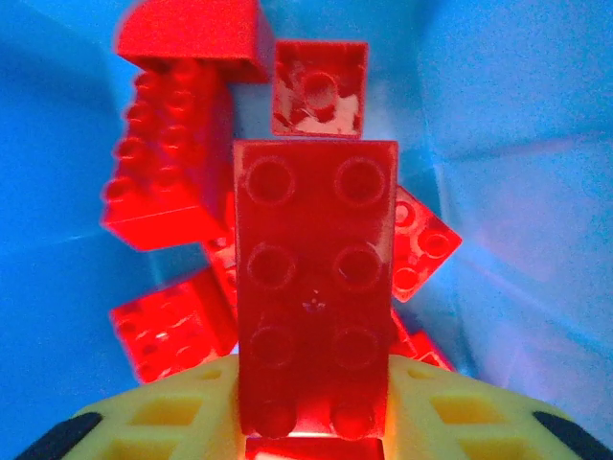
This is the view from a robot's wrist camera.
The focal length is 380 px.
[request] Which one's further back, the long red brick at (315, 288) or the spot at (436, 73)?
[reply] The spot at (436, 73).
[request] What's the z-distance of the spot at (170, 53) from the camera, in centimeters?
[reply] Around 12.3 cm.
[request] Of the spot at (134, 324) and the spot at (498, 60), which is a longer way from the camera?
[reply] The spot at (134, 324).
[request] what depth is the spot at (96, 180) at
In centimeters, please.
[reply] Around 13.4 cm.
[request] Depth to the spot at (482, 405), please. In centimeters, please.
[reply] Around 6.9 cm.
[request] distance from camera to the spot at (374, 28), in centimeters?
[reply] Around 14.1 cm.
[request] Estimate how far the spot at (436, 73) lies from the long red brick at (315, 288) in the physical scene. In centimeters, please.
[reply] Around 10.0 cm.
